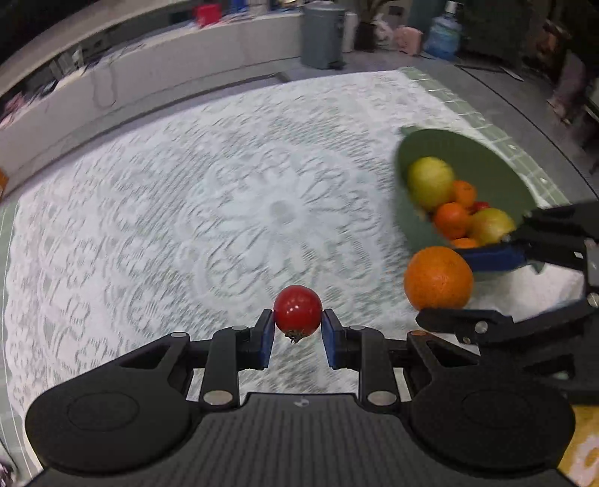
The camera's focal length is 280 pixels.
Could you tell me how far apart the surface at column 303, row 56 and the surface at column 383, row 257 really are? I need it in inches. Around 64.1 inches.
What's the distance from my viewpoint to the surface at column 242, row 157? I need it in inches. Around 14.6 inches.
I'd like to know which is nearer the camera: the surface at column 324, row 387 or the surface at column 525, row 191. The surface at column 324, row 387.
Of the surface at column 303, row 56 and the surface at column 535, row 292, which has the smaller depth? The surface at column 535, row 292.
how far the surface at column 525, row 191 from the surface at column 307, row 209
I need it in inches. Around 11.2 inches.
